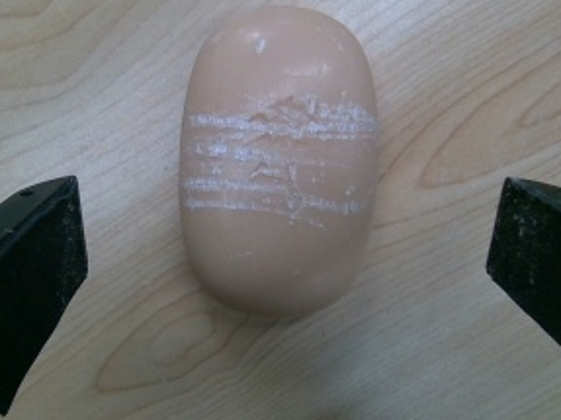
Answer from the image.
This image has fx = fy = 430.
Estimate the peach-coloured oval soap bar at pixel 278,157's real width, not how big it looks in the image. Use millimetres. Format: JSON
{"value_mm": 56}

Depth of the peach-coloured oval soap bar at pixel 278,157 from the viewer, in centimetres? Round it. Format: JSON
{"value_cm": 12}

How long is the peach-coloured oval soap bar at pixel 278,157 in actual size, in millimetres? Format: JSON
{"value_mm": 90}

